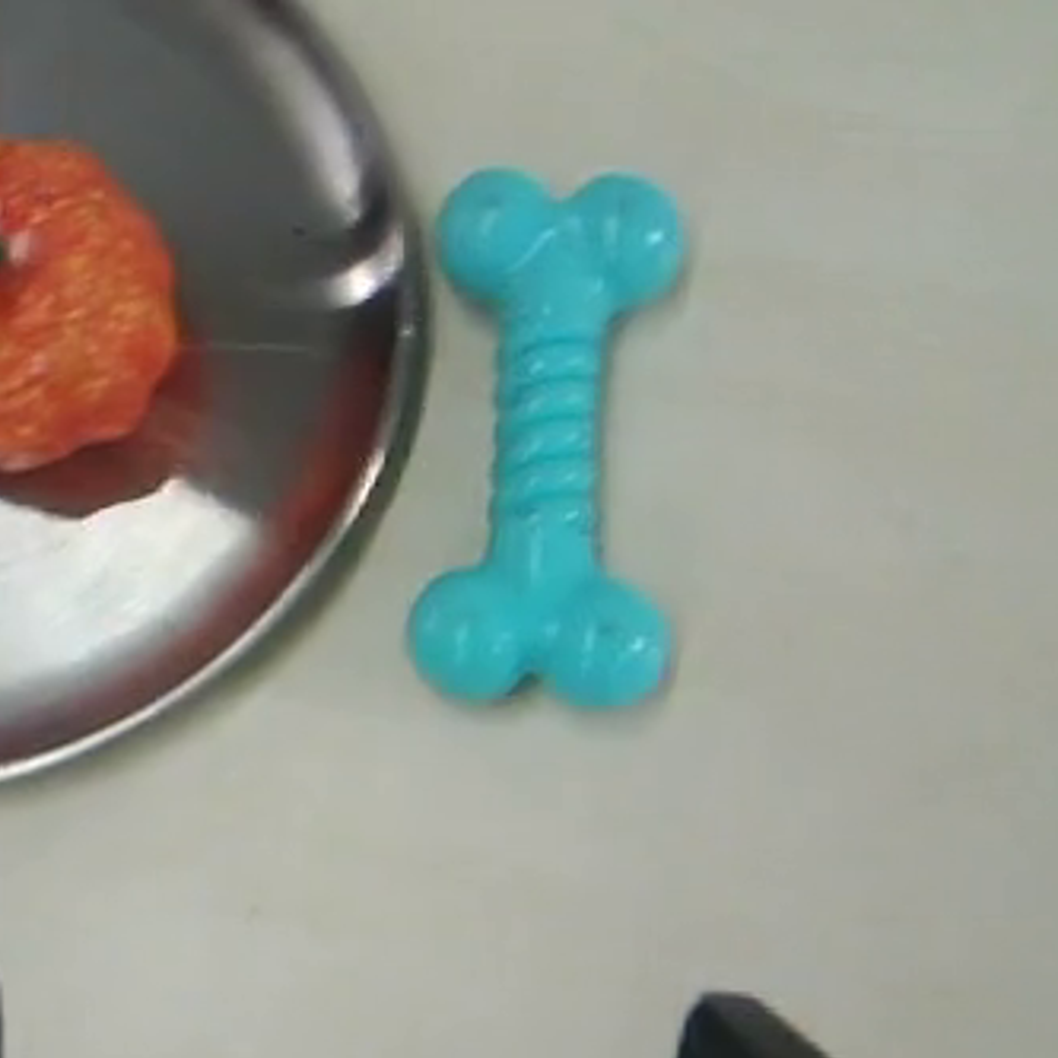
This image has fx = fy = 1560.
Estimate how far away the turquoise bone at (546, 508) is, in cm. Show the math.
Actual size ~ 12.4 cm
Edges: (538, 685), (563, 193)
Apparent size = sqrt((563 - 538)**2 + (685 - 193)**2) = 493 px
Depth = focal length * actual size / apparent size = 1560 * 12.4 / 493 = 39.2 cm
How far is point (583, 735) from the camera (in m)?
0.377
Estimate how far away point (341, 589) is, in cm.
39.2
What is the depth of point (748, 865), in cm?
36.5
